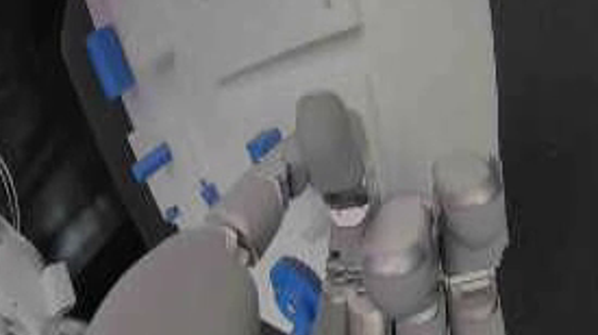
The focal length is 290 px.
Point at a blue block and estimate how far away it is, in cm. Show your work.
Location: (109, 61)
Edge pixels: (96, 32), (123, 94)
Apparent size = sqrt((123 - 96)^2 + (94 - 32)^2) = 68 px
Physical size ≈ 5.8 cm
Depth = focal length * physical size / apparent size = 290 * 5.8 / 68 = 24.7 cm
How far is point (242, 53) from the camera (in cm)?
14.6
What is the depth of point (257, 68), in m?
0.15
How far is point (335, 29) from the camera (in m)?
0.11
